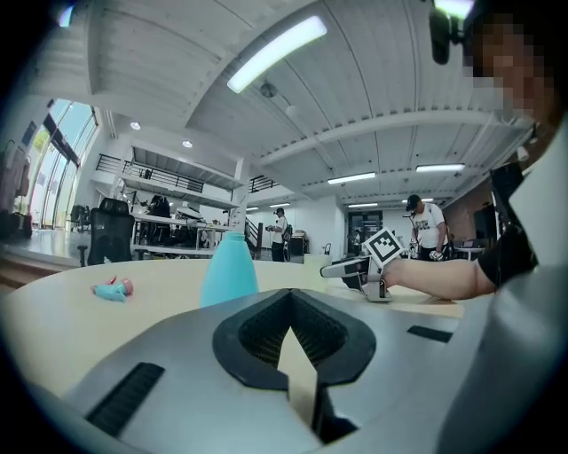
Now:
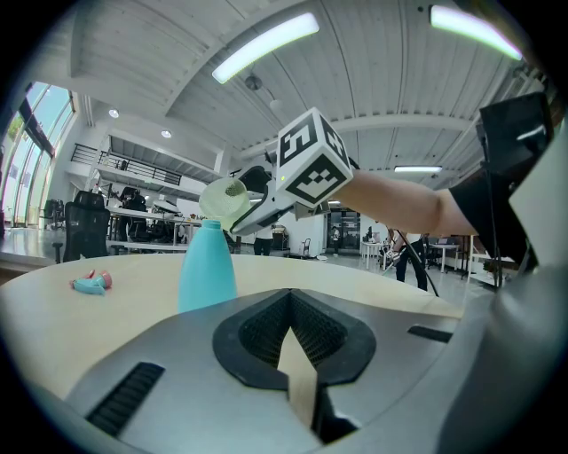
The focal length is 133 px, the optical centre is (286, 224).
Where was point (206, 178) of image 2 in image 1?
[227, 185]
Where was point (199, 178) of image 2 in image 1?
[220, 185]
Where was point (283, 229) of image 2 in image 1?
[303, 234]
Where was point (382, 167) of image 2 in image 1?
[403, 167]
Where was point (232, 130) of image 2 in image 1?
[251, 138]
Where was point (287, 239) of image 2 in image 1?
[307, 244]
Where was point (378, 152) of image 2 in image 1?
[398, 153]
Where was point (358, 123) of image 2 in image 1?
[375, 124]
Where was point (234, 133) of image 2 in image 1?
[253, 141]
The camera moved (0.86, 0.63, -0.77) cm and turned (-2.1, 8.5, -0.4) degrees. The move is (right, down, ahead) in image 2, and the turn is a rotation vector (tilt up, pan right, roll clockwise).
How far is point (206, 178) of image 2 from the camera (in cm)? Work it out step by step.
Match in image 1: (227, 185)
Lens distortion: too large to triangulate
Depth ≈ 224.8 cm
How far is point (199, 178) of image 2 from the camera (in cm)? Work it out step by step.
Match in image 1: (220, 185)
Lens distortion: too large to triangulate
Depth ≈ 223.0 cm
